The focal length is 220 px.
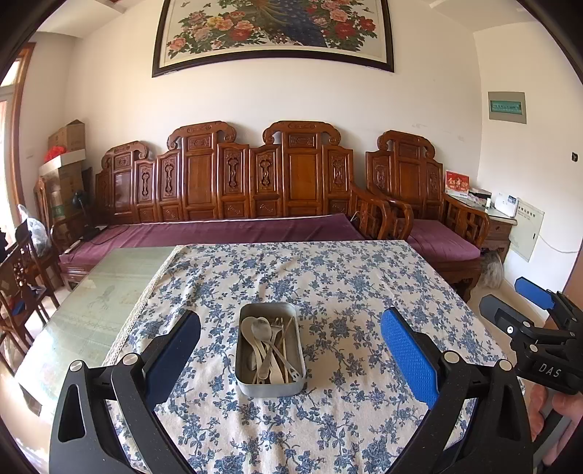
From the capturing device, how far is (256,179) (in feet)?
4.69

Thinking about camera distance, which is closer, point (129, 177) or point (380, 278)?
point (380, 278)

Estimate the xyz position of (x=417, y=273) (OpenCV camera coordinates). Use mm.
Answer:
(440, 89, 689)

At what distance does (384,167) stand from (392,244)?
2.727 feet

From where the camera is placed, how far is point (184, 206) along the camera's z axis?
56.69 inches

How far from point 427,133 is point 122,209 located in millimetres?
2507

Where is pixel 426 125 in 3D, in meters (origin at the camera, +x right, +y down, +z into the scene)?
(1.070, -0.963, 1.335)

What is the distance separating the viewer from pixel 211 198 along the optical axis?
4.725ft

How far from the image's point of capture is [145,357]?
0.215ft

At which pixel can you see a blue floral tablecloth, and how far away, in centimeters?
[328, 277], 68.4 centimeters

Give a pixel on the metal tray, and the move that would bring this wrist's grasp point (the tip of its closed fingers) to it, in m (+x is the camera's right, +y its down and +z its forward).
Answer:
[270, 387], offset (-0.034, 0.195, 0.187)

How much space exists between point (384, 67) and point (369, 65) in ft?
0.40

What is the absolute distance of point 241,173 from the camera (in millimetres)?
1414

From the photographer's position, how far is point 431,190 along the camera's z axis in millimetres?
1474

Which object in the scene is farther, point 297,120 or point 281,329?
point 297,120

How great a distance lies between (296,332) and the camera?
0.43 m

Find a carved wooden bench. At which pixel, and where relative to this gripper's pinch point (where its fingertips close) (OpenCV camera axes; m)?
[233, 182], offset (-0.387, -0.477, 1.292)

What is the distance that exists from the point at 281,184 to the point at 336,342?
118.2cm

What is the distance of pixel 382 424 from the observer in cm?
27.5

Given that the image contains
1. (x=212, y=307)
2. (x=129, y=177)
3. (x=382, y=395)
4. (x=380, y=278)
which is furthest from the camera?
(x=129, y=177)
